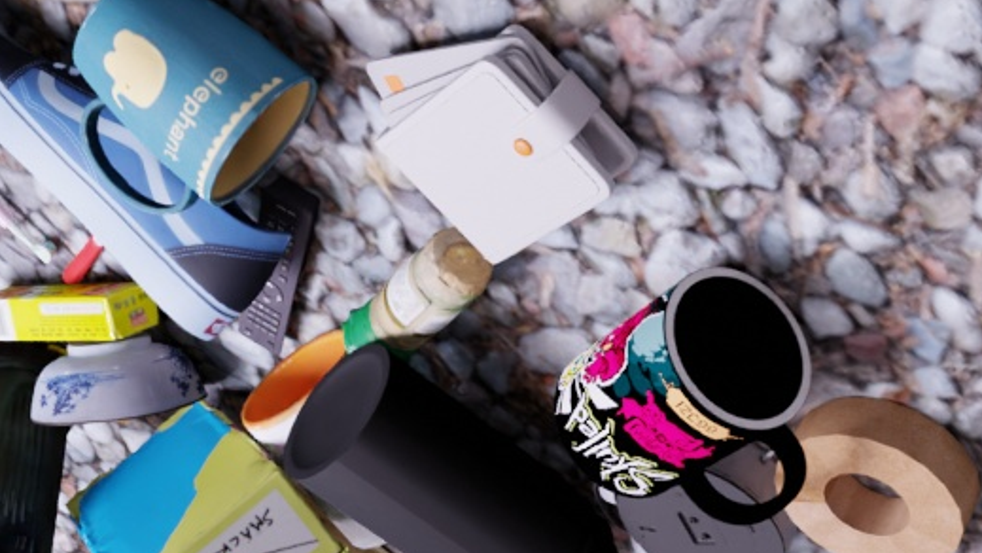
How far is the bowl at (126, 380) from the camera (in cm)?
111.0
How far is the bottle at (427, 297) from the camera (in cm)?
93.4
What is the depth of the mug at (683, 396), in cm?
83.9
